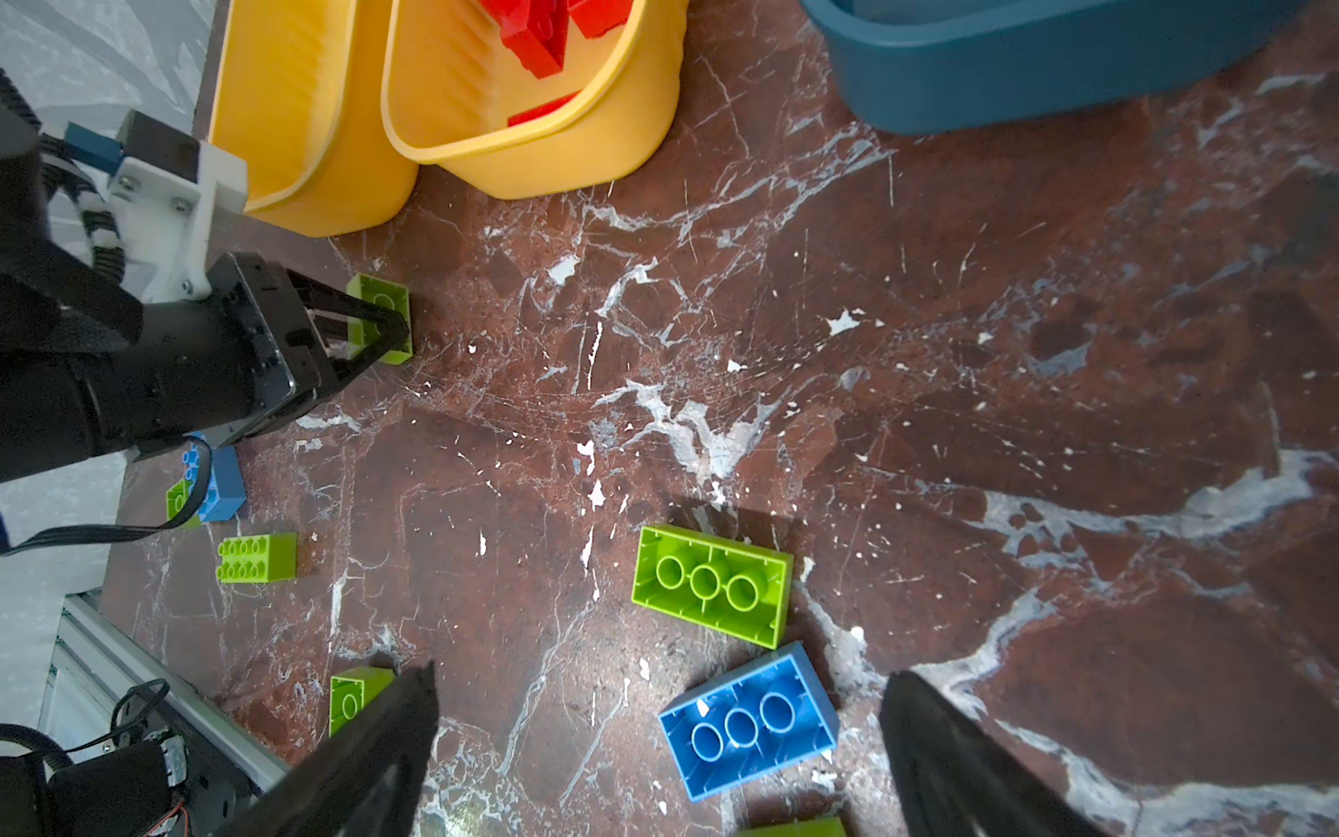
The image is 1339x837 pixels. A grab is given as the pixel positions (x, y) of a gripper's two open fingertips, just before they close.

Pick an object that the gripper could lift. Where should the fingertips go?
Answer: [[656, 696], [838, 651]]

